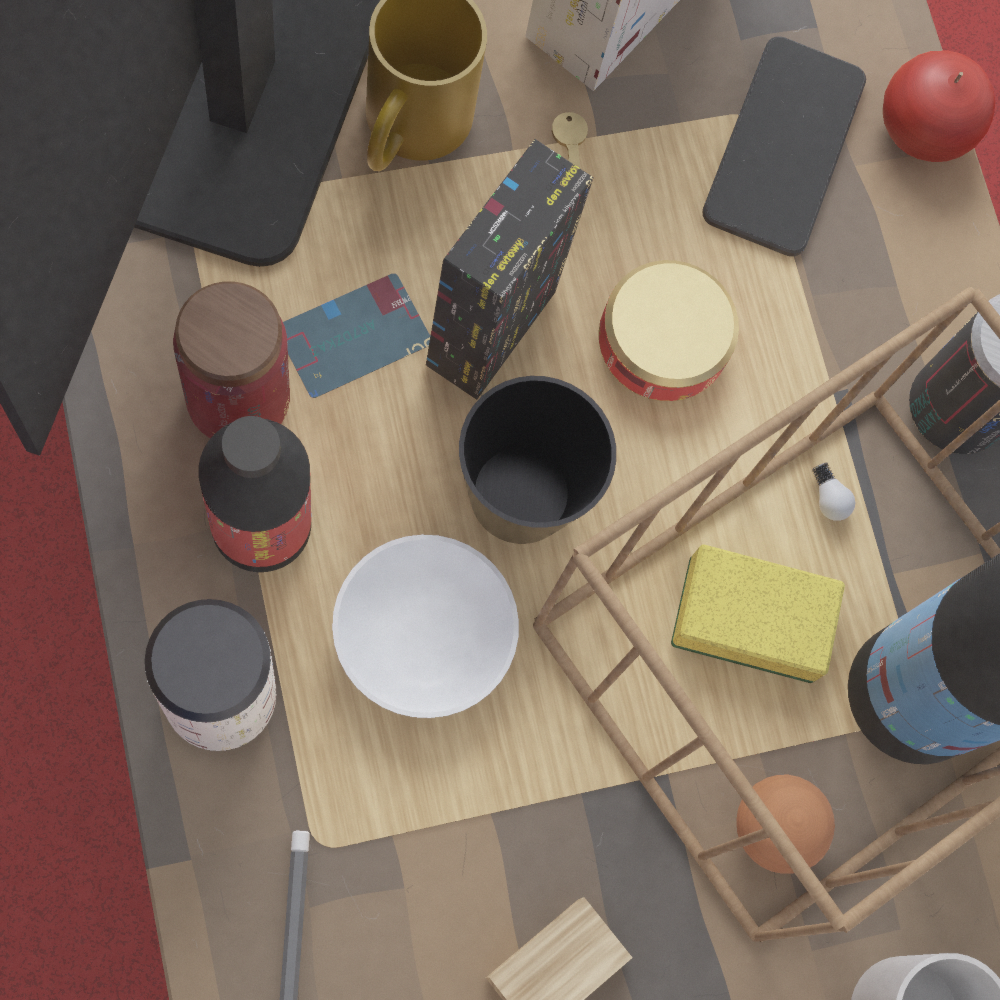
Question: Which is at a greater distance from the camera, the bowl at (425,626) or the surface at (967,629)?
Answer: the bowl at (425,626)

Question: Distance of the bottle at (257,493) from camera < 2000 millimetres?
Answer: yep

Question: Estimate the camera's range to the card at (354,335).
Answer: 1110 millimetres

